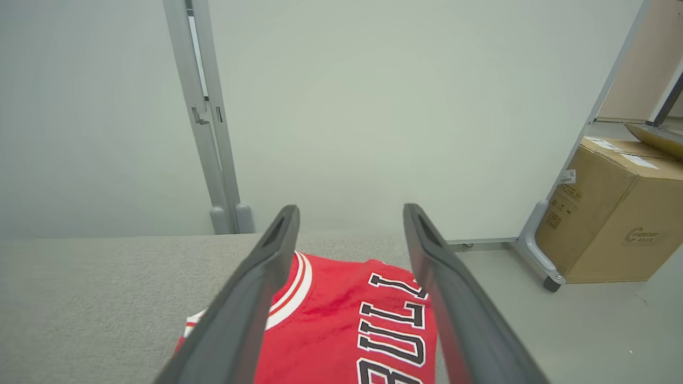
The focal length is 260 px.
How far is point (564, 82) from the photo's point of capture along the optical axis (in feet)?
1.573

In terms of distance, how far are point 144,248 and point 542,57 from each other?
687mm

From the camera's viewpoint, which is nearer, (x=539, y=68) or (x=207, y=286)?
(x=207, y=286)

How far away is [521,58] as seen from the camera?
0.462 meters

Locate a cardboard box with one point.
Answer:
(614, 229)

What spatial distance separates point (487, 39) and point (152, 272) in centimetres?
59.9

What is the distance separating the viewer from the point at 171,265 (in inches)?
11.21

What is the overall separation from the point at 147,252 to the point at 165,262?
0.030 meters

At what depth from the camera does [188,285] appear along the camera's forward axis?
0.269 metres

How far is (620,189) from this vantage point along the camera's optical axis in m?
0.633

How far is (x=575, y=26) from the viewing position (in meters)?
0.429

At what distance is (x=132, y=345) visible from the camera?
21.6 centimetres

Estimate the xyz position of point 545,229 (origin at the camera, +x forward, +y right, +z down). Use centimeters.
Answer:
(81.3, 64.1, 12.4)

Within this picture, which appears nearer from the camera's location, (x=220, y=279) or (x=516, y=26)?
(x=220, y=279)

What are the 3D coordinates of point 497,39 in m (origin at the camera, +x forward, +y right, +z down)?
(0.445, 0.268, -0.262)

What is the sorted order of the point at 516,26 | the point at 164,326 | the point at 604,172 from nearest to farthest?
1. the point at 164,326
2. the point at 516,26
3. the point at 604,172

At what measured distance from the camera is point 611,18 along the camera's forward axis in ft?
1.369

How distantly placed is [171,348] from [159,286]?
7.1 centimetres

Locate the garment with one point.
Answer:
[341,320]
